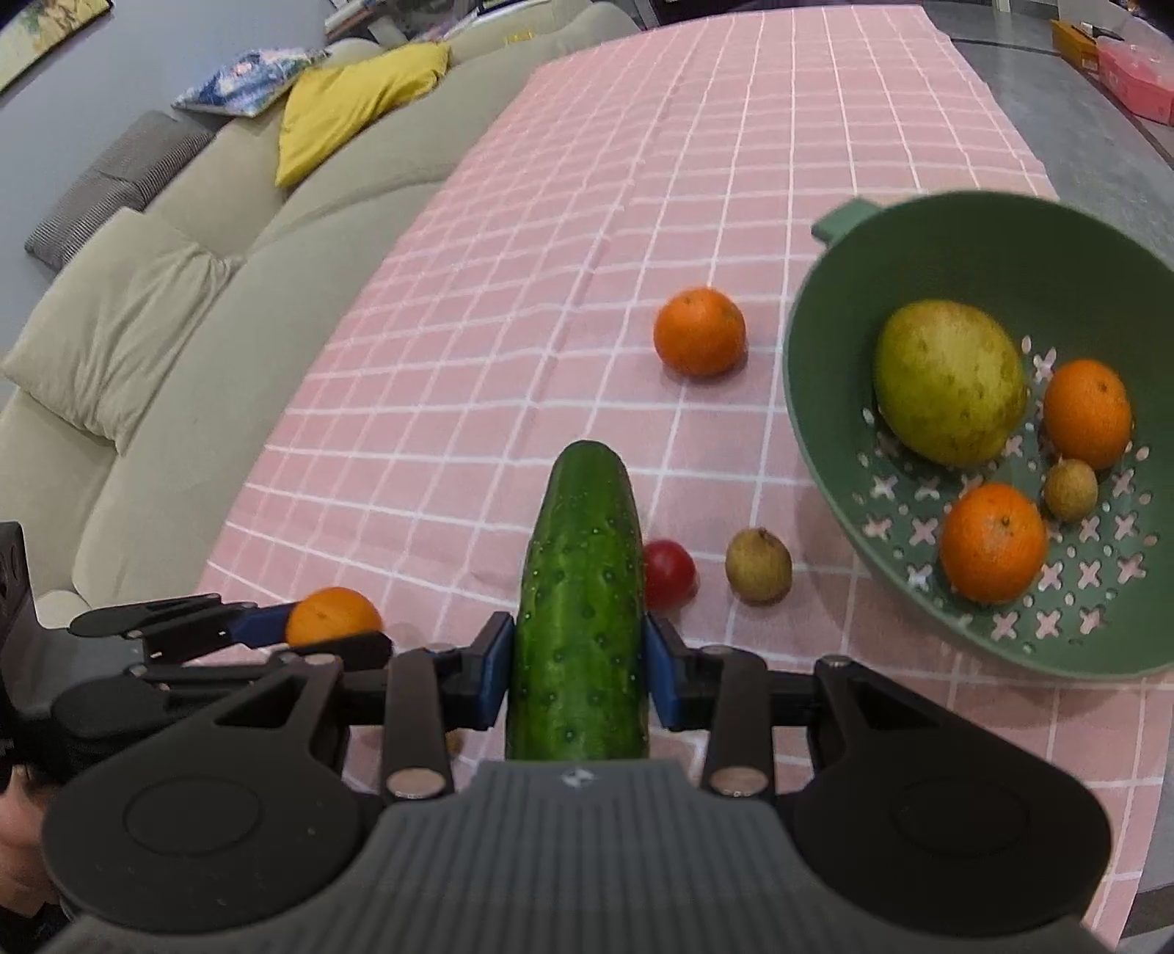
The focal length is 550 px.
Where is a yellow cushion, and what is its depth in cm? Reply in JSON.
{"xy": [360, 103], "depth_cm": 94.2}
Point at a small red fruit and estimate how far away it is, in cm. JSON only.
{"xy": [668, 573], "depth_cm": 21.3}
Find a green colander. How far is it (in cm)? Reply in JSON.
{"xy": [844, 441], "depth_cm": 20.2}
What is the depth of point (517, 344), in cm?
35.3
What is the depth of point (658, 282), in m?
0.33
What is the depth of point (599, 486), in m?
0.17
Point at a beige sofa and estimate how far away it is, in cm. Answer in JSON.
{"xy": [184, 353], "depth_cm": 73.2}
